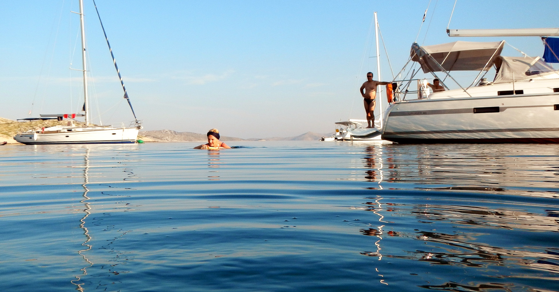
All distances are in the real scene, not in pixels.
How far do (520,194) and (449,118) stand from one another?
32.7ft

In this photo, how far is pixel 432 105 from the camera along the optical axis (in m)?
12.2

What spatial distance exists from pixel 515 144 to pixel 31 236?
1264 cm

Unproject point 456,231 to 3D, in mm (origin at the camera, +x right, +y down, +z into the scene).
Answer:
(707, 344, 1725)

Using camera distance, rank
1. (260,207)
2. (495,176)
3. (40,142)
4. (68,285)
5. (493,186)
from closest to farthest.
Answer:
(68,285) < (260,207) < (493,186) < (495,176) < (40,142)

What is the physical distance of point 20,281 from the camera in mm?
1183

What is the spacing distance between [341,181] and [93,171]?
3.50 meters

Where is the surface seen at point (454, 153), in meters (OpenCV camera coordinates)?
(3.13, 0.14, 7.70)

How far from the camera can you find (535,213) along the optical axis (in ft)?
7.01

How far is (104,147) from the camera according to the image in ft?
82.2

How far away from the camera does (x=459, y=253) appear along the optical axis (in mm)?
1390

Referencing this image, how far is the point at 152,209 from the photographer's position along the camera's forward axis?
8.38 ft

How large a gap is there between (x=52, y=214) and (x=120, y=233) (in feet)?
2.58

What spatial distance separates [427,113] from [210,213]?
11.0 meters

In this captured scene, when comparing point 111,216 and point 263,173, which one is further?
point 263,173

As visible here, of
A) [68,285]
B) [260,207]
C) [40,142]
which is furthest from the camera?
[40,142]

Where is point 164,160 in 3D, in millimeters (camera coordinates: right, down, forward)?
(-2309, 294, 8617)

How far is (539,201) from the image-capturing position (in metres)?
2.53

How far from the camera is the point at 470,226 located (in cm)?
183

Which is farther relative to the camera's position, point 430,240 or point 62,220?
point 62,220

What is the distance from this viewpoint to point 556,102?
36.7 feet

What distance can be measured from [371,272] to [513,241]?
26.3 inches

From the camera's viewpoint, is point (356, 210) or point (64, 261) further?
point (356, 210)
